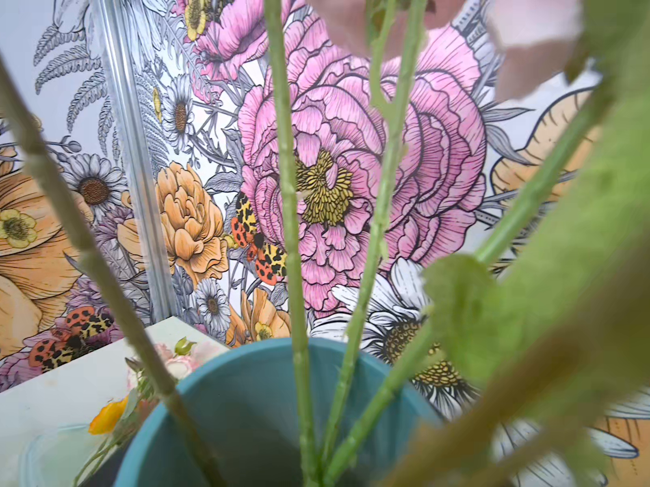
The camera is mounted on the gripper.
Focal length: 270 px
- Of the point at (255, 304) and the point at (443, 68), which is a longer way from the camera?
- The point at (255, 304)
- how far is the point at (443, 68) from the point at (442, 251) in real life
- Approximately 16 centimeters
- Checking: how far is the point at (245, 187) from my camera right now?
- Approximately 44 centimeters
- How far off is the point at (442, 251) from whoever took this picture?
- Approximately 29 centimeters
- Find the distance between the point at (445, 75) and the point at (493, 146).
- Approximately 7 centimeters
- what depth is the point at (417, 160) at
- Approximately 29 centimeters
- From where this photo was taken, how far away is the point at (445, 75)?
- Approximately 27 centimeters
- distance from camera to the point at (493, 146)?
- Approximately 26 centimeters
